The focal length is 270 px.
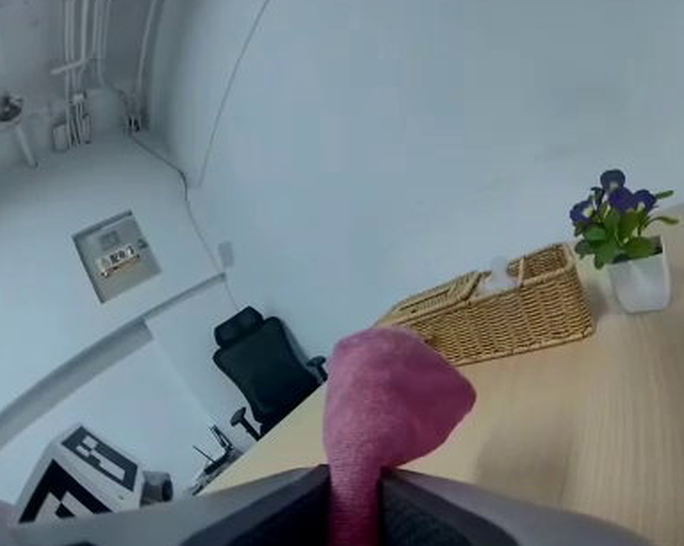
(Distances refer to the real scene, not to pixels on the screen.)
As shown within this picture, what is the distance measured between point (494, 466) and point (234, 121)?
1.785m

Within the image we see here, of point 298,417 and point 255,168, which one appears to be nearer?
point 298,417

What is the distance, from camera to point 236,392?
1800mm

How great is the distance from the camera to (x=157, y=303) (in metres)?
1.733

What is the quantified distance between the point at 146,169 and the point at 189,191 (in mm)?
447

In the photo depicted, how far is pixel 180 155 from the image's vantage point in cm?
203.5

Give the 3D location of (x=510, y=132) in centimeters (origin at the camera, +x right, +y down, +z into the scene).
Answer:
(43.9, -39.8, 63.6)

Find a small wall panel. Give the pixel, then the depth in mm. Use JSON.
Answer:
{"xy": [114, 253], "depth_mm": 1677}

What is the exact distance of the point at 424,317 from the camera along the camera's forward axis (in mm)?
366

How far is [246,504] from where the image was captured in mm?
56

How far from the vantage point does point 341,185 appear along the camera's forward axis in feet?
3.663

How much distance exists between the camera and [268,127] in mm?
1269

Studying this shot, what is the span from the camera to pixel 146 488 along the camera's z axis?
12.1cm

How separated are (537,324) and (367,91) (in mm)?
922

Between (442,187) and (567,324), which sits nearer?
(567,324)

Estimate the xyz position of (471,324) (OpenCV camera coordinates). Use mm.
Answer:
(171, 63, 328)

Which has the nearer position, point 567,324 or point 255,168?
point 567,324

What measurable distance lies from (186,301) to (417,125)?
74.22 inches
